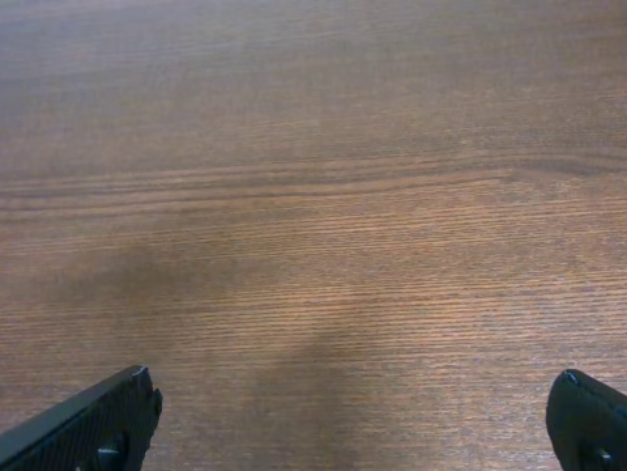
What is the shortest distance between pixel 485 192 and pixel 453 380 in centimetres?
11.3

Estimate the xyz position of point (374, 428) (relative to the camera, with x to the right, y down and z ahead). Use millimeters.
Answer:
(27, 84, 183)

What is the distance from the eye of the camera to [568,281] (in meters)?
0.203

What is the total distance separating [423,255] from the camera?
0.742ft

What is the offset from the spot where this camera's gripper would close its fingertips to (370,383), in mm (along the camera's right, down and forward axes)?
(18, 34, 99)

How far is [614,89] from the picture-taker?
0.890 feet

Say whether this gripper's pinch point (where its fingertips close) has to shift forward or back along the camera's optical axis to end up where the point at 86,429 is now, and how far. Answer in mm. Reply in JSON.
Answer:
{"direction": "back", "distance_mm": 20}

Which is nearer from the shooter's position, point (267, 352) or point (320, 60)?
point (267, 352)

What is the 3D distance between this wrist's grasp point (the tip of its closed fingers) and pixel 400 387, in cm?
10.7

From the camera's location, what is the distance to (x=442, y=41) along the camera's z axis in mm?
333

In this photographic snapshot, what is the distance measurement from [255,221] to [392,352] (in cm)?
11.4

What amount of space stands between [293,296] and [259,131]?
135 mm

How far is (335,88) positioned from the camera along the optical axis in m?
0.320

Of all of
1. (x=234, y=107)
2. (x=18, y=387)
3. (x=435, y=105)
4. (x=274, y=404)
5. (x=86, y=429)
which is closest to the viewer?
(x=86, y=429)

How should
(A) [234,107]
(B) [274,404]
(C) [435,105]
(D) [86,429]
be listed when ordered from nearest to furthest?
1. (D) [86,429]
2. (B) [274,404]
3. (C) [435,105]
4. (A) [234,107]

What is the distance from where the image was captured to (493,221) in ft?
0.757

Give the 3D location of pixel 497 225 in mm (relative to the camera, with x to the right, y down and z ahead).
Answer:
(103, -5, 229)

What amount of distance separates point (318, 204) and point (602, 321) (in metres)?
0.163

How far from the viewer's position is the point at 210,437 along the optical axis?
19.4 cm

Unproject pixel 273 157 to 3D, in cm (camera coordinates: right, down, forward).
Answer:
(-2.6, -5.2, 28.9)

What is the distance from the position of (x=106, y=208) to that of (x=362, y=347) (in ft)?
0.630

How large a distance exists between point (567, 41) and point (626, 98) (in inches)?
2.94

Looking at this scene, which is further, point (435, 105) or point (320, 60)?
point (320, 60)

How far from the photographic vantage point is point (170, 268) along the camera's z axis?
251 mm

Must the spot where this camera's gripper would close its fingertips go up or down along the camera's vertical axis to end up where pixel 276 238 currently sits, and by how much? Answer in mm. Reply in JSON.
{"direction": "up", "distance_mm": 33}

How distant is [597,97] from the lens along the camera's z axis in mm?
270

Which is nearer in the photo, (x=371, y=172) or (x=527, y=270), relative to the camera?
(x=527, y=270)
